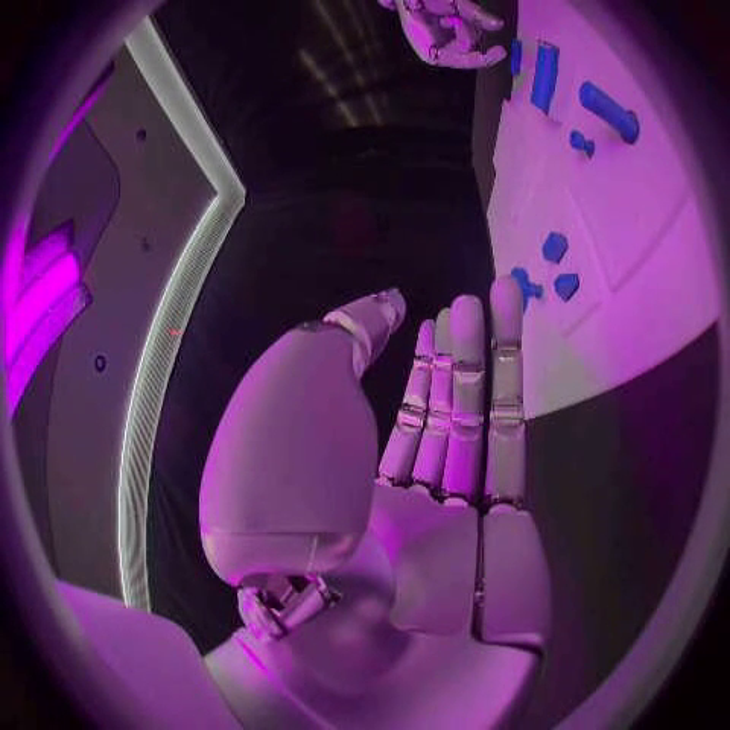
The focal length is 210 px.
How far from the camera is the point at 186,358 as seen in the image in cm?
110.8

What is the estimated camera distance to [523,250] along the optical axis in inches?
8.87

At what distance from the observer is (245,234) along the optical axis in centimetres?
120.8

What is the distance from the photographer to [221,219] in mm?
1270

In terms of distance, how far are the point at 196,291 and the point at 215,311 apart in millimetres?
382

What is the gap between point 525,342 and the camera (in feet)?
0.77

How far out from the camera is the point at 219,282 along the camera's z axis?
1167mm

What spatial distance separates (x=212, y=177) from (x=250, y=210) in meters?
0.42

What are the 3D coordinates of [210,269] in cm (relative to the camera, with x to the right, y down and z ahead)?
(-124.5, -60.2, 127.2)

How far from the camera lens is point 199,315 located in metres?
1.16

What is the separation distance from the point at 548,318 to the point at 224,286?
154.6 centimetres

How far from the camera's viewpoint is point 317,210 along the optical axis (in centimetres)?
100.1

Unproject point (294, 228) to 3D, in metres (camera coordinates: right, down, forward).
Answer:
(-0.414, -0.620, 1.024)

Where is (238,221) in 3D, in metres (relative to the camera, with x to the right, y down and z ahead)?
(-1.066, -0.948, 1.326)

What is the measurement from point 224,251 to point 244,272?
1.534ft

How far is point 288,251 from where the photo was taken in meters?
0.99
